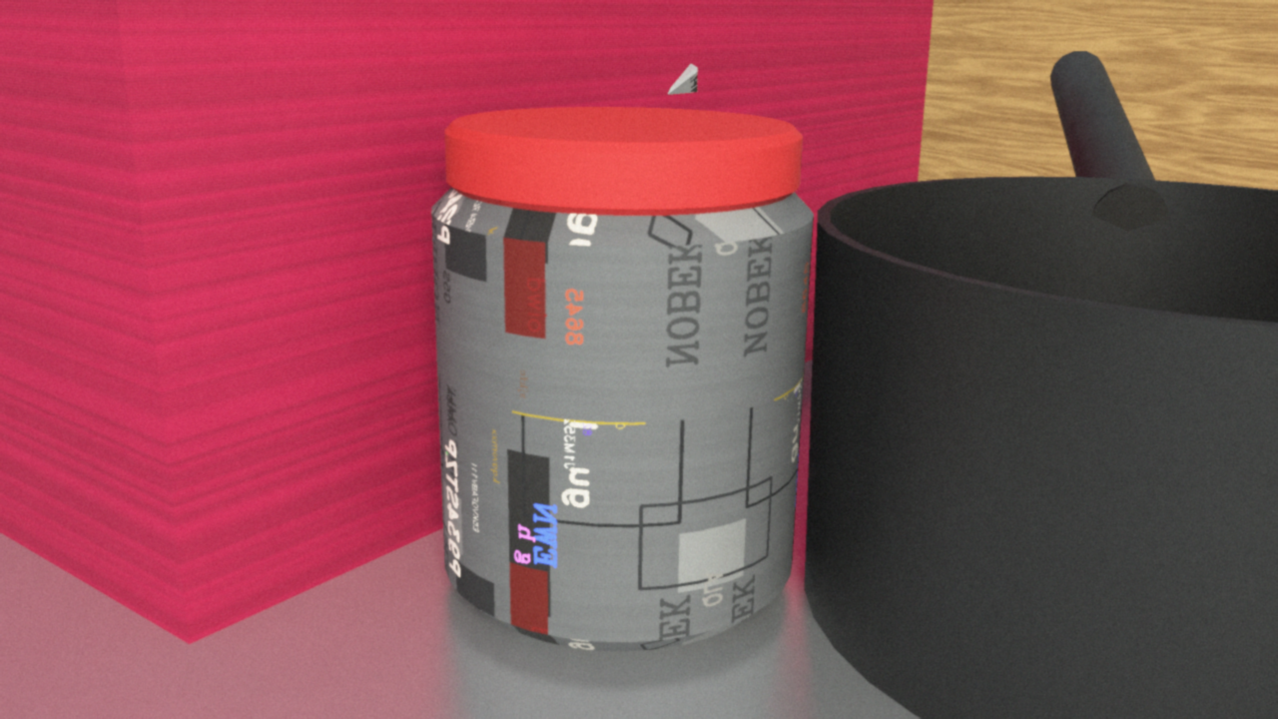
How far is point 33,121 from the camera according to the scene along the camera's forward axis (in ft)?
0.839

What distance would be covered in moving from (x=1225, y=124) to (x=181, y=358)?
29.16 inches

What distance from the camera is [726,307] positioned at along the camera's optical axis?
0.243 metres

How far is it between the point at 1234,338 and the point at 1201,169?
2.254ft

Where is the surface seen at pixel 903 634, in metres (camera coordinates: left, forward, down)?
(-0.056, 0.244, 0.058)

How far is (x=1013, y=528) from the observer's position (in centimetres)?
21.7

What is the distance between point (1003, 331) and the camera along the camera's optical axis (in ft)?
0.686

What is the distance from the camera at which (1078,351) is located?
201 mm

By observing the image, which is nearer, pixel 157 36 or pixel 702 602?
pixel 157 36

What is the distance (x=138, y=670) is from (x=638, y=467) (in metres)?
0.120

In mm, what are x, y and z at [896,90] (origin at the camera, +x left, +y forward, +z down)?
(-111, 500, -116)

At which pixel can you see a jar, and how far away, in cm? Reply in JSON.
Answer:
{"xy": [620, 368], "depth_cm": 24.0}

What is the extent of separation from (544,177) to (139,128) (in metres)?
0.082

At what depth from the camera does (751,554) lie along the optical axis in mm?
267

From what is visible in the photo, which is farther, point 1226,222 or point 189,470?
point 1226,222

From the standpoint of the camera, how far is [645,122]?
10.65 inches

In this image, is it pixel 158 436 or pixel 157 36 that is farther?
pixel 158 436

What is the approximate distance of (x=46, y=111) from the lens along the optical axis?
9.89 inches
